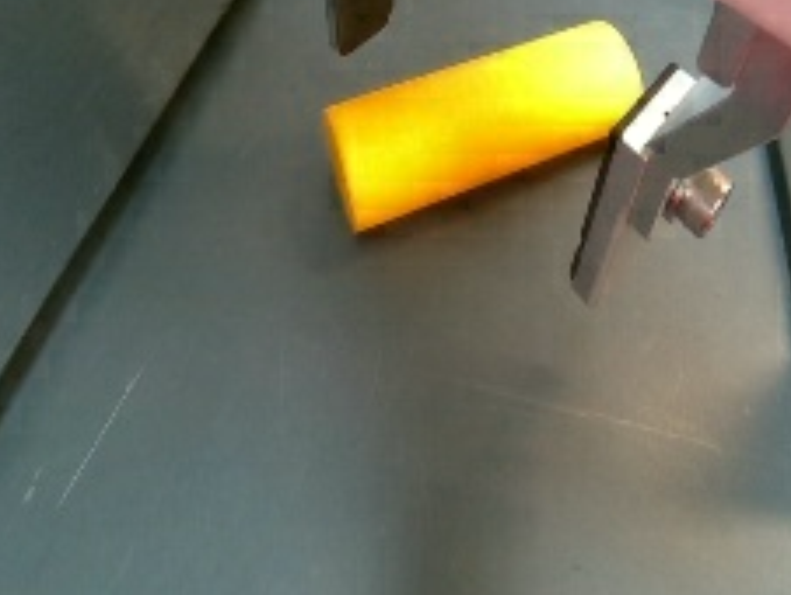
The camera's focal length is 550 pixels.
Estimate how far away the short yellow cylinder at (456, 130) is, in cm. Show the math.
True size ≈ 10.1 cm
Opposite edges: (337, 171), (639, 70)
Apparent size = sqrt((639 - 337)^2 + (171 - 70)^2) = 318 px
Depth = focal length * true size / apparent size = 550 * 10.1 / 318 = 17.5 cm
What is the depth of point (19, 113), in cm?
15.0
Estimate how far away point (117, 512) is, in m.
0.130
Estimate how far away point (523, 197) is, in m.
0.180
